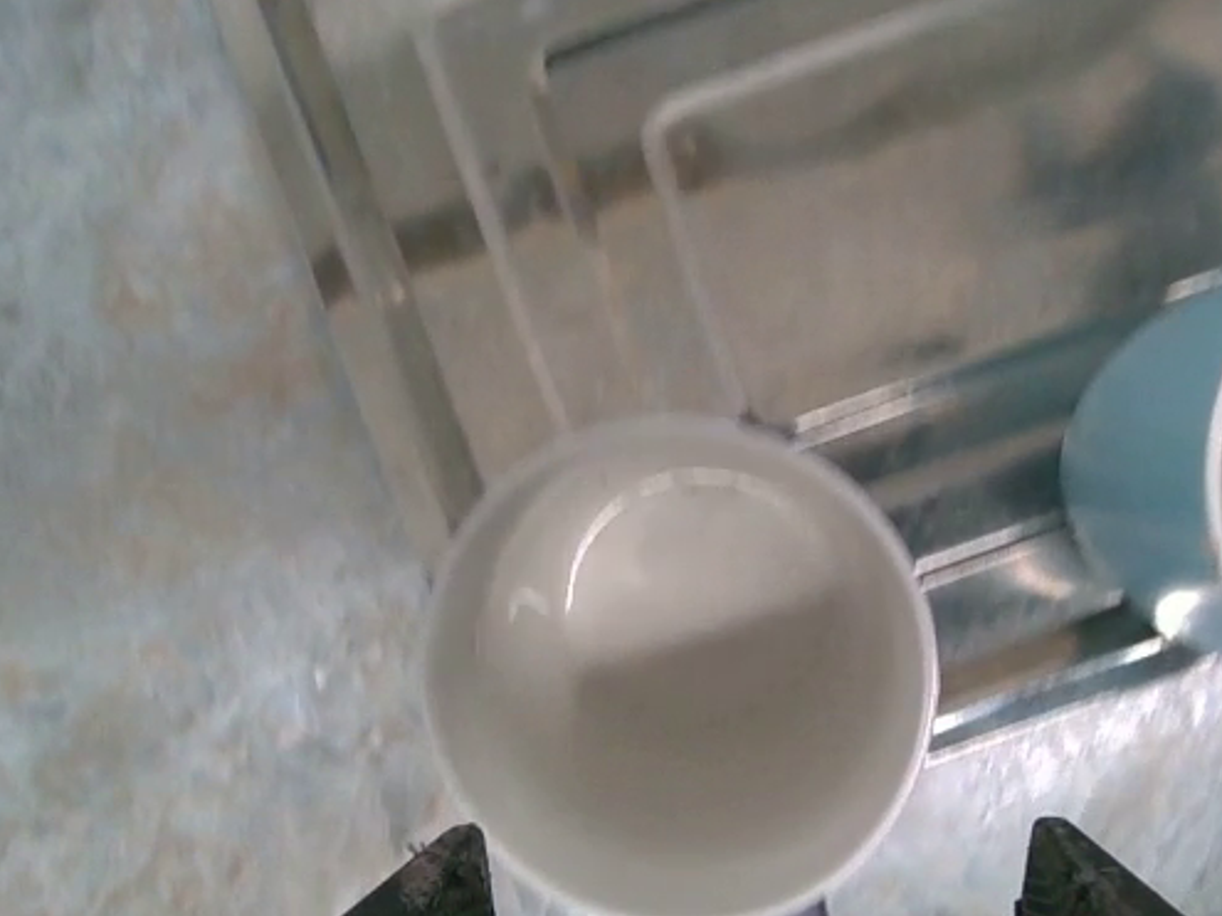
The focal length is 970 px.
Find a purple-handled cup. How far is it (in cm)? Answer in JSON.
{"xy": [680, 660], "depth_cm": 24.5}
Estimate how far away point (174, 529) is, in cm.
24.4
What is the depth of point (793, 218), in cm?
23.9
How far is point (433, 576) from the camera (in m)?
0.244
